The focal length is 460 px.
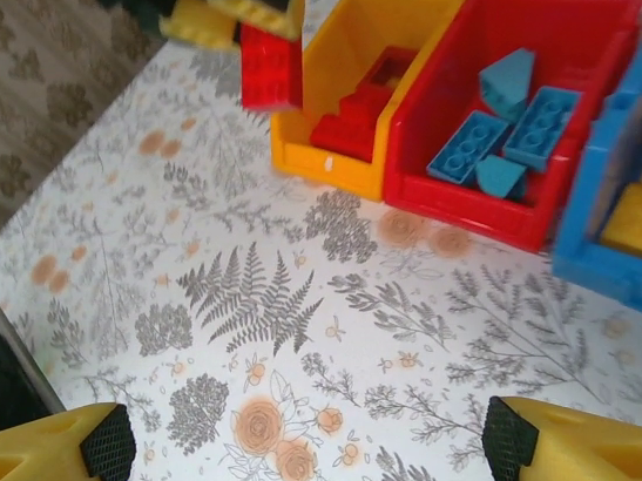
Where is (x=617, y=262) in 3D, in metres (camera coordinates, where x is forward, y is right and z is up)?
(0.254, 0.162, -0.012)

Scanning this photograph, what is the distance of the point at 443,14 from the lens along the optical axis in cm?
38.9

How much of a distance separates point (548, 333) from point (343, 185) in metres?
0.187

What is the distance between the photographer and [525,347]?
0.993ft

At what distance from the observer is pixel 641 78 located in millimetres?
240

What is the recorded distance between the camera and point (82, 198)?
1.882 ft

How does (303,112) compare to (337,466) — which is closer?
(337,466)

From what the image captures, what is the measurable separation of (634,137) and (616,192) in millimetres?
36

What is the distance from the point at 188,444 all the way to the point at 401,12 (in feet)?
1.349

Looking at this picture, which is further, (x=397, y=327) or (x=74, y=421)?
(x=397, y=327)

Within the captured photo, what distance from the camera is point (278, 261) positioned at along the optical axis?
0.410 metres

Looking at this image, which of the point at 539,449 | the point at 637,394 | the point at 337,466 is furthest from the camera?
the point at 337,466

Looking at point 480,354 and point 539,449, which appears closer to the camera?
point 539,449

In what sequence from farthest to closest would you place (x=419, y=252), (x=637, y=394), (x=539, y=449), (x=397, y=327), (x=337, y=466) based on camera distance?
(x=419, y=252) > (x=397, y=327) > (x=337, y=466) > (x=637, y=394) > (x=539, y=449)

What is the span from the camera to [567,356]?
0.955 ft

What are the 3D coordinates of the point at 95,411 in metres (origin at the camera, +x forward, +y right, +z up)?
(0.082, -0.042, -0.032)

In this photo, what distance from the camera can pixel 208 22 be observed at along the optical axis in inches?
9.74

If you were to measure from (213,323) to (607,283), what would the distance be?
0.980ft

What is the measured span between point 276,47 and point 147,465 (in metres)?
0.330

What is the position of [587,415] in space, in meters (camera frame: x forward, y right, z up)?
(0.081, 0.047, -0.031)

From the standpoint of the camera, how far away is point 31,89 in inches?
24.87

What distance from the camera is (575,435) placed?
0.072m

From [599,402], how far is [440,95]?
238 millimetres
